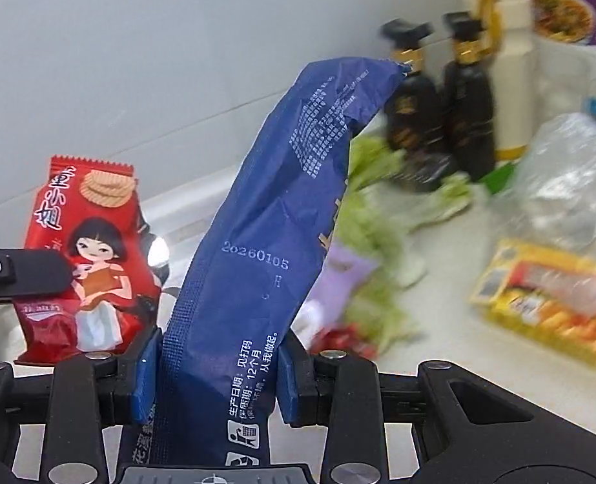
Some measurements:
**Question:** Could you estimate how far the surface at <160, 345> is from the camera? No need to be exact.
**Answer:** 12 centimetres.

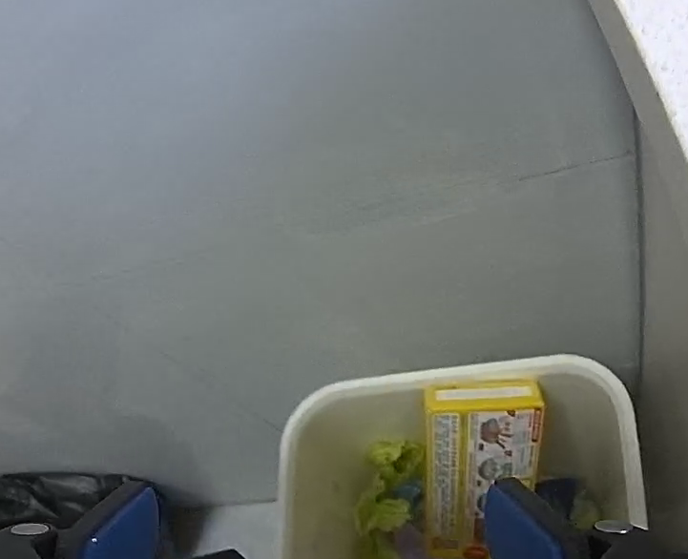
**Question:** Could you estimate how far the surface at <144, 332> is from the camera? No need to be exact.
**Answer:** 52 centimetres.

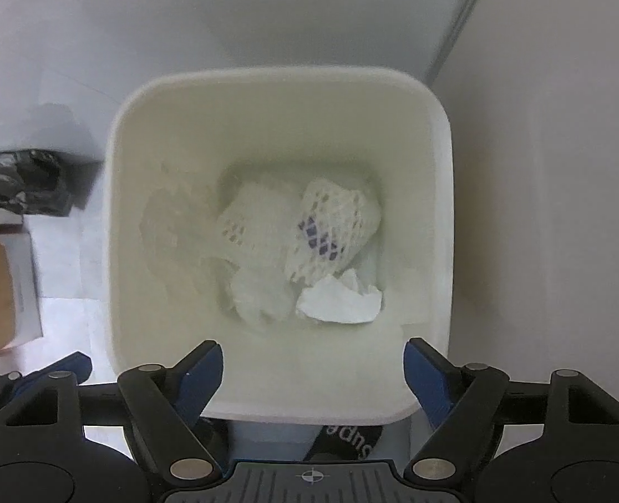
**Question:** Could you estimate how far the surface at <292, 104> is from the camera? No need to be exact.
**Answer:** 26 centimetres.

